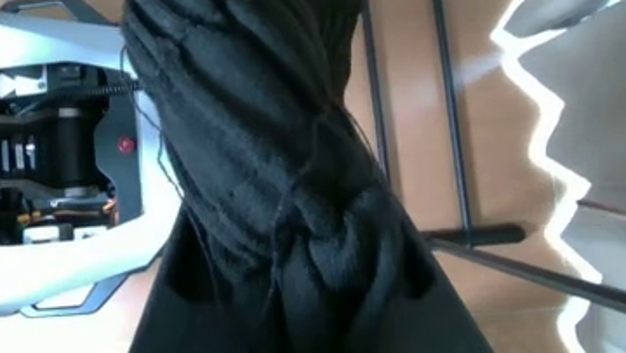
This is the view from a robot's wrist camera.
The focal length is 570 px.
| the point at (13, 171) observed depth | 1.02 meters |
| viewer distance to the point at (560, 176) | 1.33 meters |
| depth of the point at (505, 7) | 1.32 meters |
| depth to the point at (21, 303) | 1.06 meters |
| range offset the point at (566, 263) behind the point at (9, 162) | 0.31 meters |
